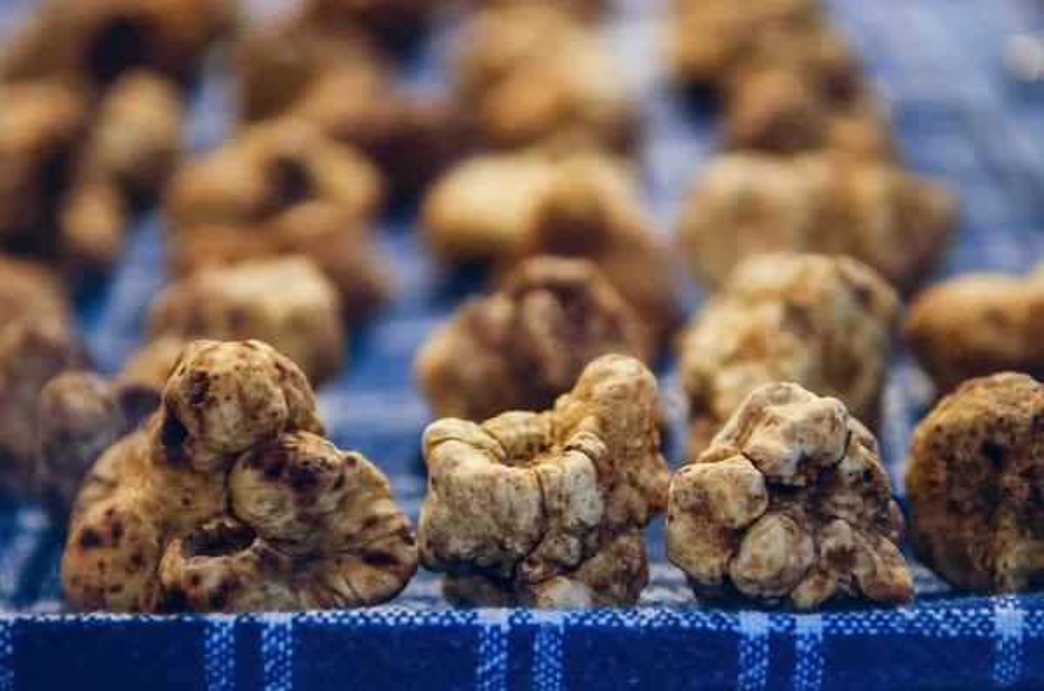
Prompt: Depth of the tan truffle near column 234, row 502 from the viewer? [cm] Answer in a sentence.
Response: It's 33.8 cm away.

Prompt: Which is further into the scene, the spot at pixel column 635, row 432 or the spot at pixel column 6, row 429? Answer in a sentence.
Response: It's the spot at pixel column 6, row 429.

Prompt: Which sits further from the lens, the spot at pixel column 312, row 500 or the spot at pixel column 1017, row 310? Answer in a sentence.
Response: I'd go with the spot at pixel column 1017, row 310.

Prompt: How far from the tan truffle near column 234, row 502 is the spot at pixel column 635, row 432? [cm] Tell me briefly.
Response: 7.1 cm

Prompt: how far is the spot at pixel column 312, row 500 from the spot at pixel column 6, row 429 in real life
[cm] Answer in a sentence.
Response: My estimate is 9.7 cm.

